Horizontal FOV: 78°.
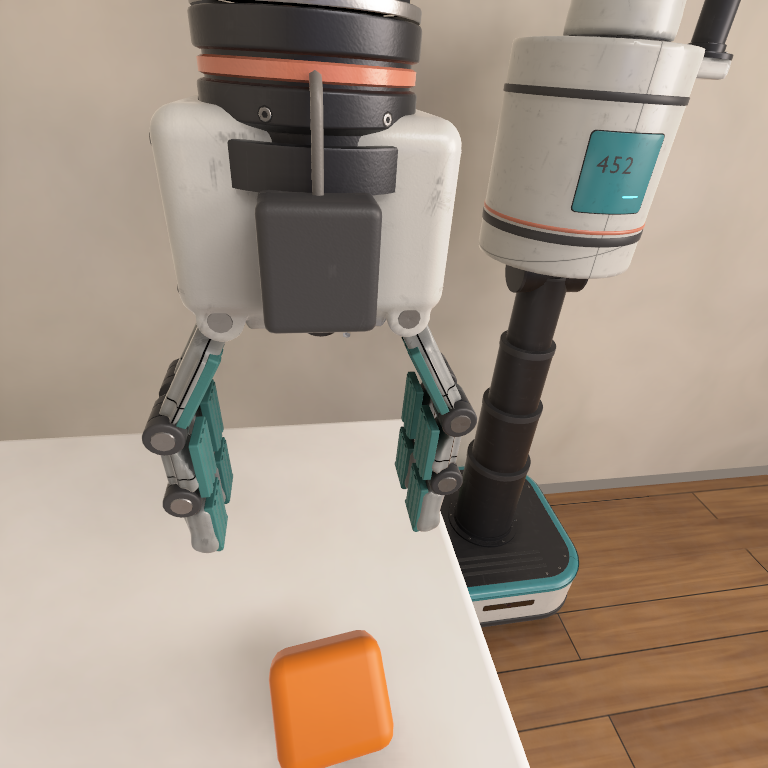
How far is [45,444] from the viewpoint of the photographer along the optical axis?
485mm

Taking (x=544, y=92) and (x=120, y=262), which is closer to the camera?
(x=544, y=92)

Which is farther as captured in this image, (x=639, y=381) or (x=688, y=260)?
(x=639, y=381)

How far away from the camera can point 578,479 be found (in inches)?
71.76

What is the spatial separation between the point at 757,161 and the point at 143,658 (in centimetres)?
165.1

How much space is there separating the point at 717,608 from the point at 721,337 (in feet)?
2.74

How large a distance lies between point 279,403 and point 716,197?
4.360ft

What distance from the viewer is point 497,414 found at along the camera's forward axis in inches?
43.48

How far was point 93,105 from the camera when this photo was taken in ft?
3.09

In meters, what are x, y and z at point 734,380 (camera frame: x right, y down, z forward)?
(1.231, -0.012, 1.673)

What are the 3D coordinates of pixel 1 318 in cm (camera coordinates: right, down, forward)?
(-91.1, -15.6, 113.3)

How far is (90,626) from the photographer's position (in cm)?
33.4

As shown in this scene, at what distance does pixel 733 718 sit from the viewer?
115.9 cm

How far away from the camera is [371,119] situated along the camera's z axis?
0.408 ft

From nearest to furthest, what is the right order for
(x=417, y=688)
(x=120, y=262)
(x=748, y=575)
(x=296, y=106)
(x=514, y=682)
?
(x=296, y=106), (x=417, y=688), (x=120, y=262), (x=514, y=682), (x=748, y=575)

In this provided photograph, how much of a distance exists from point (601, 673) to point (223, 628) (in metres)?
1.26

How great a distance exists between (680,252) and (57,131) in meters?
1.55

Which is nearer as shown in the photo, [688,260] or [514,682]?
[514,682]

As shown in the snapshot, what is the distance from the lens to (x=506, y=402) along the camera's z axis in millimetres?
1090

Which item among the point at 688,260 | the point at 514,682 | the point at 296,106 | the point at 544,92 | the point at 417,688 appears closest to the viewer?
the point at 296,106

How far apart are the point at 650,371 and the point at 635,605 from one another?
0.73 metres

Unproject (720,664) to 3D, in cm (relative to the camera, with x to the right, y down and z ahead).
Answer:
(89.6, 74.7, 126.8)

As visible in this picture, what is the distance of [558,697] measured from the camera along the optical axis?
117.4cm
